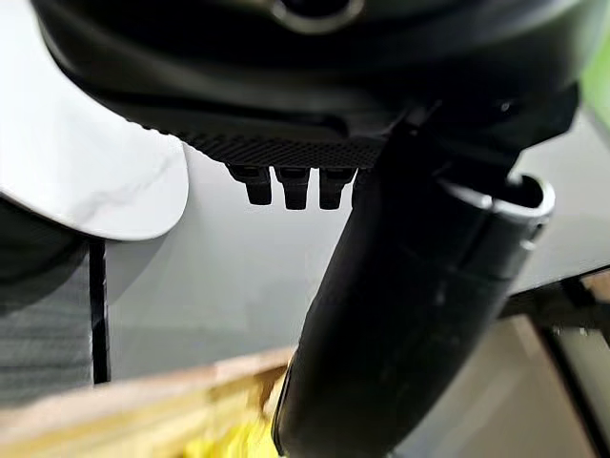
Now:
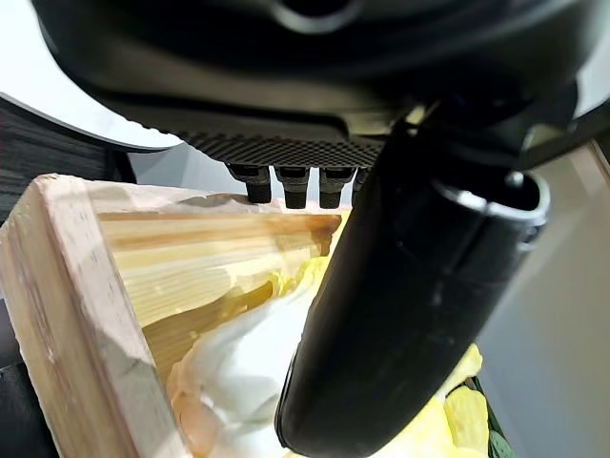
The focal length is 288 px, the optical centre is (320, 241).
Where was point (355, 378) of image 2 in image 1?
on the gripper
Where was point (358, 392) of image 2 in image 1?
on the gripper
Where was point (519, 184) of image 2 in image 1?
on the gripper
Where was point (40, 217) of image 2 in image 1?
out of view
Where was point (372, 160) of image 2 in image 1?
on the gripper
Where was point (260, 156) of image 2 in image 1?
on the gripper
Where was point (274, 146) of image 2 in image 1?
on the gripper
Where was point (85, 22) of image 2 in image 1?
on the gripper
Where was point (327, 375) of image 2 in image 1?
on the gripper
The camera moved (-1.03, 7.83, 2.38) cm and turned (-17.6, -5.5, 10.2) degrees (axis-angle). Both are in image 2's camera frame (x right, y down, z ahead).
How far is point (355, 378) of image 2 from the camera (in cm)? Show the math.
Match in image 1: it moves with the camera, so can't triangulate
Depth by eye ≈ 6.1 cm
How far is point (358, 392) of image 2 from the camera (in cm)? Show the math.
Match in image 1: it moves with the camera, so can't triangulate
Depth by eye ≈ 6.3 cm
